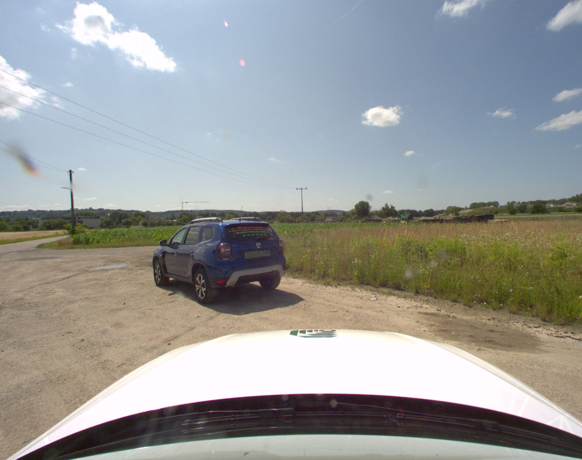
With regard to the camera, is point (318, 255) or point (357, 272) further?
point (318, 255)

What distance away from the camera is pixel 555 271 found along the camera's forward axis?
4662mm

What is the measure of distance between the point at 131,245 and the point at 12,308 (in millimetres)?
15432

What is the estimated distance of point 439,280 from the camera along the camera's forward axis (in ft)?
19.0

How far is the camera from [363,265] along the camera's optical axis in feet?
24.7

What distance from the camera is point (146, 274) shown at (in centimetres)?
940

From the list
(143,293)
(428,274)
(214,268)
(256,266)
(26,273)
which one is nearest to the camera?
(214,268)

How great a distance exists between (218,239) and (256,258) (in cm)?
80

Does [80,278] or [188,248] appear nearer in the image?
[188,248]

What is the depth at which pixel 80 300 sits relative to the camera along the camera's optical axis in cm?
647

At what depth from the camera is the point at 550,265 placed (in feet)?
16.7

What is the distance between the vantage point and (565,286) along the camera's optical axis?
437 centimetres

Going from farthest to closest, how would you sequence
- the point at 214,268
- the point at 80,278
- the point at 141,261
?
the point at 141,261
the point at 80,278
the point at 214,268

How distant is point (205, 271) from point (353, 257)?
385 cm

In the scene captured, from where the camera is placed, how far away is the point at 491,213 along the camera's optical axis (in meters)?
51.8

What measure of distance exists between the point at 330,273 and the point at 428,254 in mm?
2563

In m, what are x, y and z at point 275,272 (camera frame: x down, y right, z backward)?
(0.84, -0.29, -5.78)

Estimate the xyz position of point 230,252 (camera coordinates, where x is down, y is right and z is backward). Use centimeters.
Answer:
(42, -114, -552)

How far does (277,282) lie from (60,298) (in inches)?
189

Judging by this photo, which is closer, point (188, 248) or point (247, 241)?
point (247, 241)

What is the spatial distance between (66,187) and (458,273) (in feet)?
140

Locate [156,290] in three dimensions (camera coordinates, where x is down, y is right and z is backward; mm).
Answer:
(1427, -3170, -6993)

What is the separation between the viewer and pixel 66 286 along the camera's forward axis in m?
7.97
